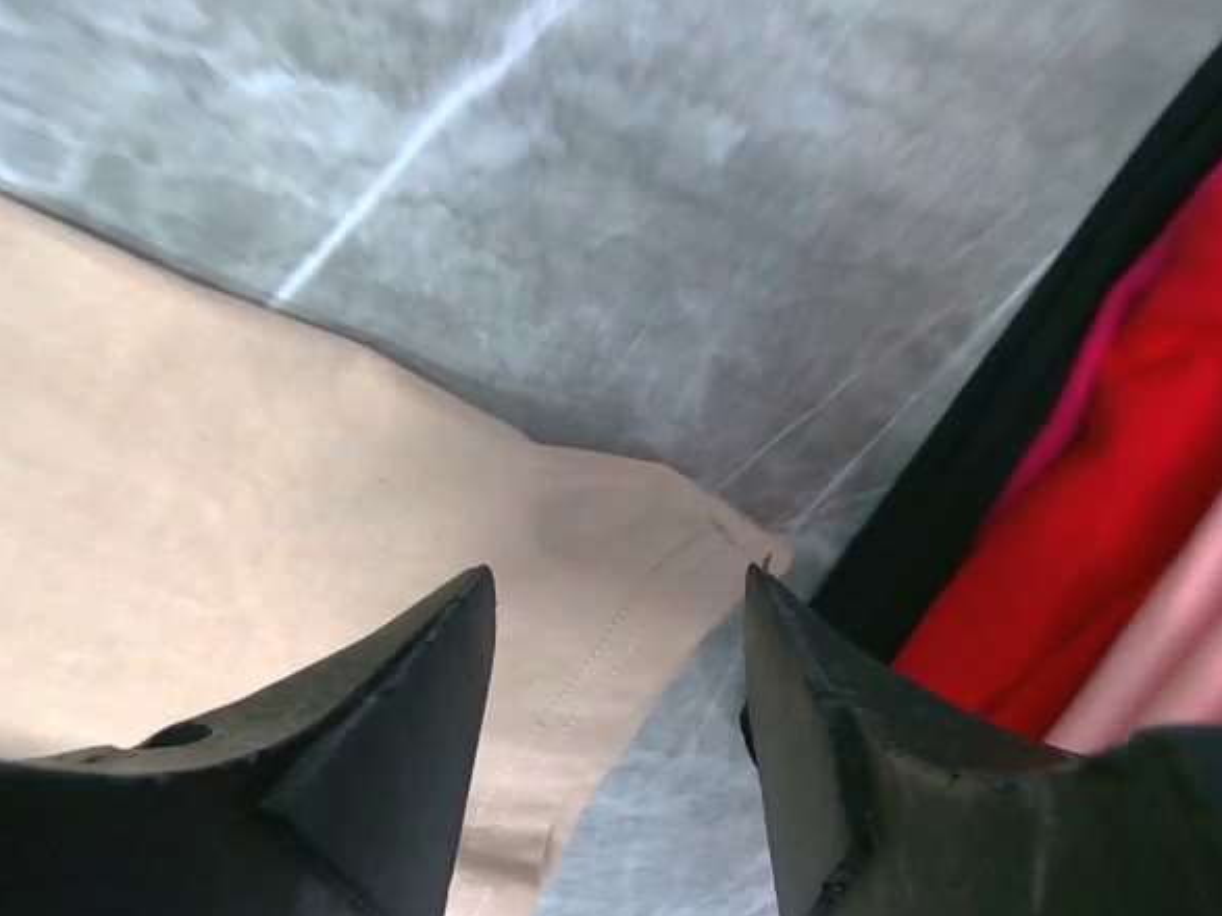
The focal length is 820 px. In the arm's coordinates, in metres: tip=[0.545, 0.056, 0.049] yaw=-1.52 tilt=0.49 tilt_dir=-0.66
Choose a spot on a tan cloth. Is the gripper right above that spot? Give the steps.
Tan cloth: at (209, 490)
Spot straight below the gripper: (575, 510)
Offset right in the image ≈ -0.067 m
Offset up in the image ≈ 0.017 m
Image right, in the arm's axes = (cos(yaw), sin(yaw)) = (cos(-1.52), sin(-1.52)) = (0.051, -0.999)
Image up, in the arm's axes = (-sin(yaw), cos(yaw)) = (0.999, 0.051)
Move = offset right · image right + offset up · image up = -0.067 · (0.051, -0.999) + 0.017 · (0.999, 0.051) = (0.014, 0.068) m
Target = tip + move = (0.545, 0.056) + (0.014, 0.068) = (0.559, 0.124) m
Distance to move = √(0.014² + 0.068²) = 0.069 m
Lined up (within 0.02 m)? 0.069 ≥ 0.02, so no
